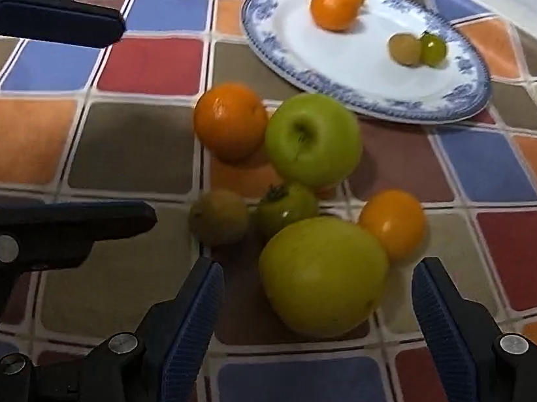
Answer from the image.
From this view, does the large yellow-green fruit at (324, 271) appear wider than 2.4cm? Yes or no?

yes

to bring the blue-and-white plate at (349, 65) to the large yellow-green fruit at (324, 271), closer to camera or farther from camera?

closer

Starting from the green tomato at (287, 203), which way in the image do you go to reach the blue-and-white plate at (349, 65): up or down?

up

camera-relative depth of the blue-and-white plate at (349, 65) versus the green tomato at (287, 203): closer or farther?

farther

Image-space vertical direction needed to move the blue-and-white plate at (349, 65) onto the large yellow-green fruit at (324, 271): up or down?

down

